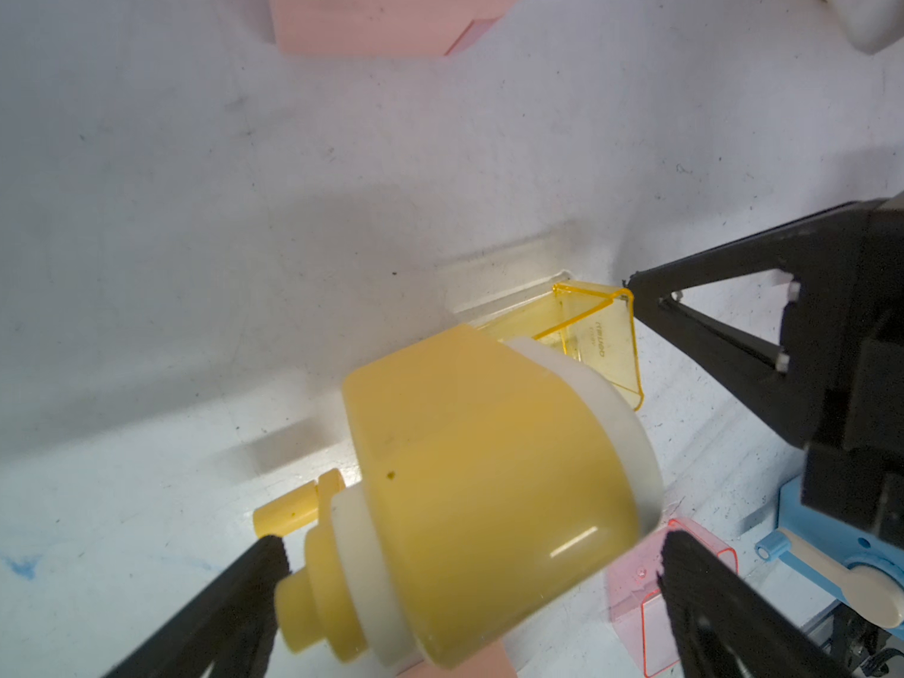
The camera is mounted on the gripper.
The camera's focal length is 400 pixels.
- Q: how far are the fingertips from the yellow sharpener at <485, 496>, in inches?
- ~1.1 in
